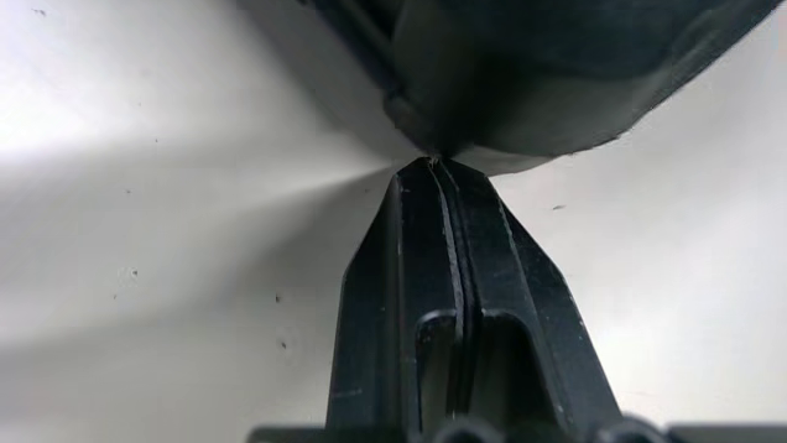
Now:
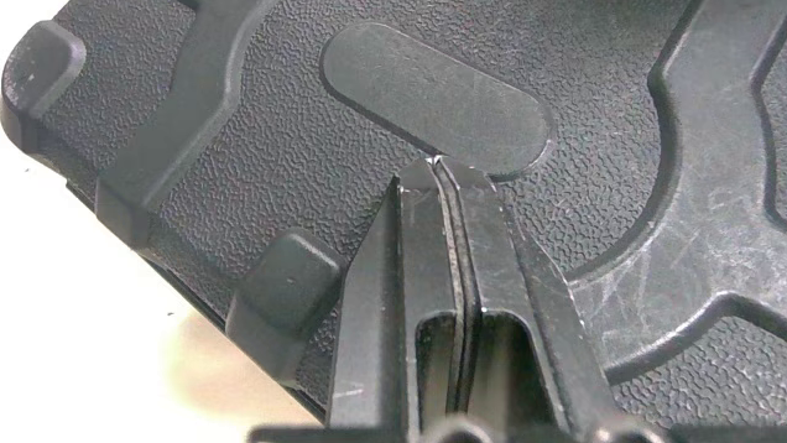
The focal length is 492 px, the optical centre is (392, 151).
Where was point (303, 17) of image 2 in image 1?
out of view
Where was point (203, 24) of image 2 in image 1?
out of view
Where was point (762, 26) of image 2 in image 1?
out of view
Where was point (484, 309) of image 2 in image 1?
on the gripper
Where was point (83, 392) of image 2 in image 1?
out of view
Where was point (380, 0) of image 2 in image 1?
out of view
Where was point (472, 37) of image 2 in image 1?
out of view
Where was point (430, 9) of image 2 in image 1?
out of view
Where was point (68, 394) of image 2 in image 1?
out of view
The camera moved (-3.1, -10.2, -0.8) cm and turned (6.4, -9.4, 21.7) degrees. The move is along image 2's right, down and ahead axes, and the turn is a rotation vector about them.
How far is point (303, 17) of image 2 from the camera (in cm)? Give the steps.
Same point in image 1: out of view, so can't triangulate
Estimated depth ≈ 12.6 cm
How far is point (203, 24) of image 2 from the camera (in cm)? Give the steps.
Same point in image 1: out of view, so can't triangulate
Estimated depth ≈ 13.1 cm
